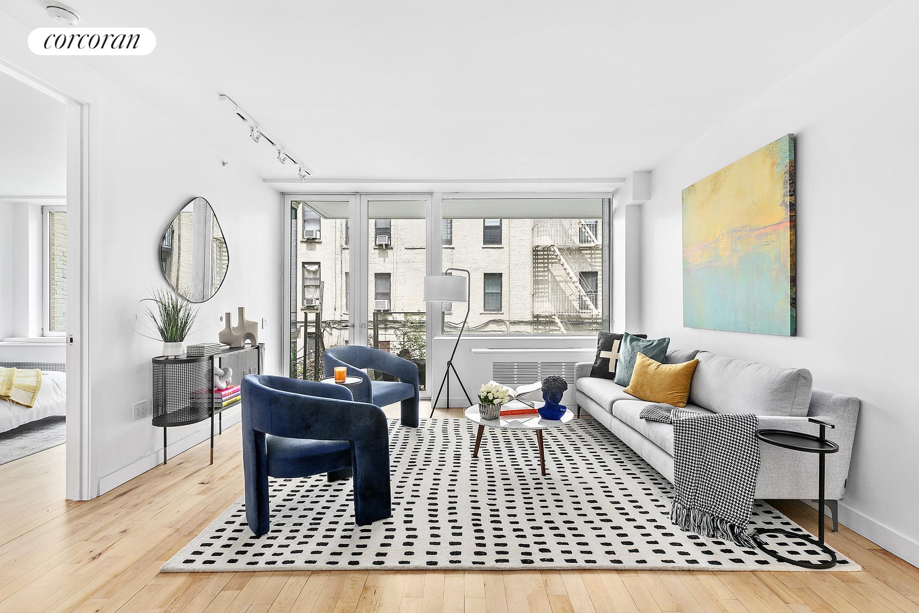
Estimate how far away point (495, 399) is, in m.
3.412
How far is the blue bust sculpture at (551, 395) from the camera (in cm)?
335.5
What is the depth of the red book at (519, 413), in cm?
354.3
